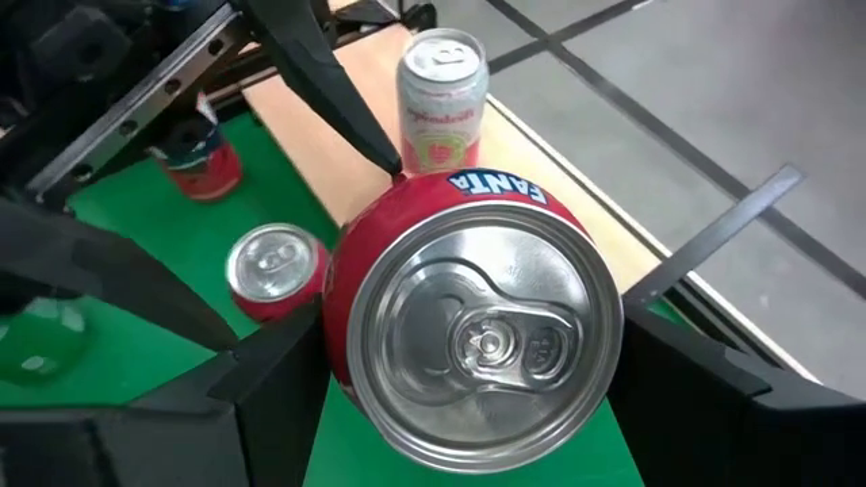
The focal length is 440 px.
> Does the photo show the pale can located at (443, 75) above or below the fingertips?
In the photo, the pale can located at (443, 75) is above the fingertips.
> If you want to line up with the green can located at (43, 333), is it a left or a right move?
From what I can see, left.
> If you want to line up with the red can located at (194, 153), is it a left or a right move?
From what I can see, left.
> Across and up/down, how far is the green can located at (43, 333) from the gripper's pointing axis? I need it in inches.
You'd move 11.5in to the left and 4.7in down.
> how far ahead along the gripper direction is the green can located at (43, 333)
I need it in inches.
Approx. 6.9in.
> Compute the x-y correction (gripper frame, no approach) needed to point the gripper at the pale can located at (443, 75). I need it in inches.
Move the gripper 0.1in to the left and 2.2in up.
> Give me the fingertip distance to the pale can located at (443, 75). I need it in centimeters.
22.3cm in a straight line.
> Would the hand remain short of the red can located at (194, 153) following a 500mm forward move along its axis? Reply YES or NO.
NO
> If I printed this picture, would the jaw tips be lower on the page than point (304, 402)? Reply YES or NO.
NO.
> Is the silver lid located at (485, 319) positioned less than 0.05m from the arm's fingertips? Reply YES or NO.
YES
